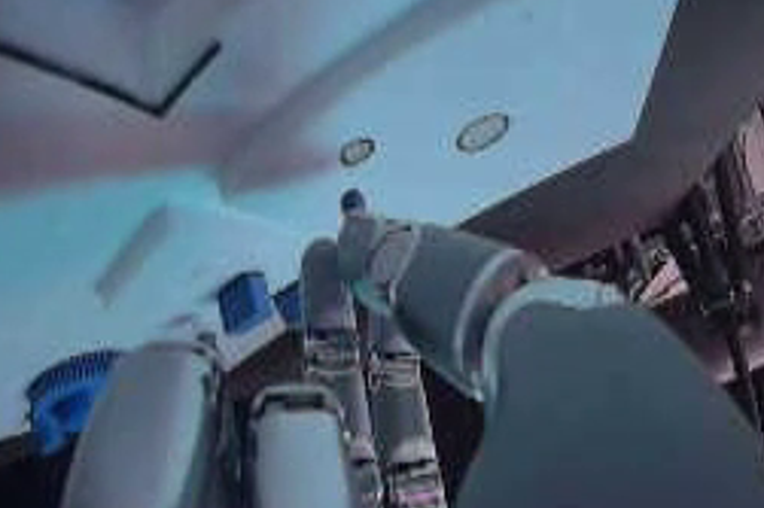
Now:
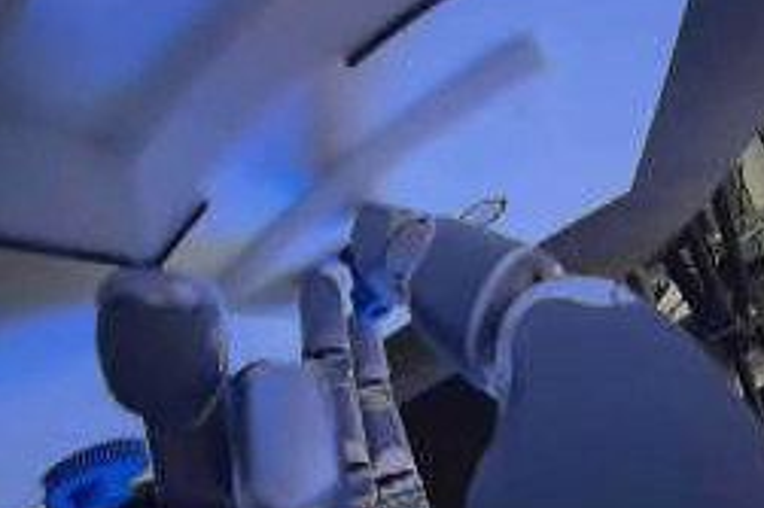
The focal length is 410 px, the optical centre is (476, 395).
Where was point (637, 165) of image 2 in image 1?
[640, 112]
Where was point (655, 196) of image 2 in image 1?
[656, 153]
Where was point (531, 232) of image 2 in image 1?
[533, 168]
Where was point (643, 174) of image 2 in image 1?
[645, 123]
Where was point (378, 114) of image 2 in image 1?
out of view
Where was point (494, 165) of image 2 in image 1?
[502, 78]
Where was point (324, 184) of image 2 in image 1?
[335, 66]
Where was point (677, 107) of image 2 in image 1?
[683, 52]
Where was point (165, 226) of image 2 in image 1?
[178, 64]
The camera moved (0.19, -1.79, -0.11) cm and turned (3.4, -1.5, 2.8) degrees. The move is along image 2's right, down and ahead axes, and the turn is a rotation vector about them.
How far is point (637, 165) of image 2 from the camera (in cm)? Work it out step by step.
Match in image 1: (640, 112)
Lens distortion: too large to triangulate
Depth ≈ 20.3 cm
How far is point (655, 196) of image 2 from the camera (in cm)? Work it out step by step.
Match in image 1: (656, 153)
Lens distortion: too large to triangulate
Depth ≈ 27.9 cm
